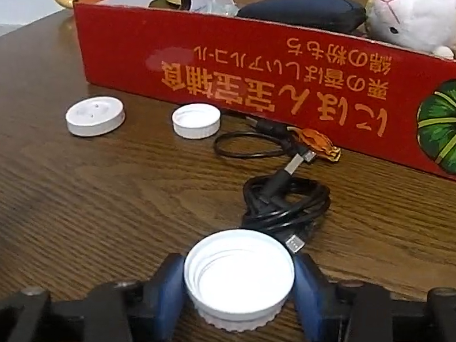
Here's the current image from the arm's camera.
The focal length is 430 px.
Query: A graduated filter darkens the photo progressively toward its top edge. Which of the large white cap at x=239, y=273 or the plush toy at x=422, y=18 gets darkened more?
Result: the plush toy
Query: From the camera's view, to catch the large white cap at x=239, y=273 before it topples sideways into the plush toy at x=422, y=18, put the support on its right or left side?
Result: right
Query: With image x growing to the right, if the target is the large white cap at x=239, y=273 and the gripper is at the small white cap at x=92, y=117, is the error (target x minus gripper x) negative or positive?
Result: positive
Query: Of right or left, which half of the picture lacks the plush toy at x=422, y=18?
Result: left
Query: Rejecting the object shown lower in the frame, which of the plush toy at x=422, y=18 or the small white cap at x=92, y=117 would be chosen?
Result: the plush toy
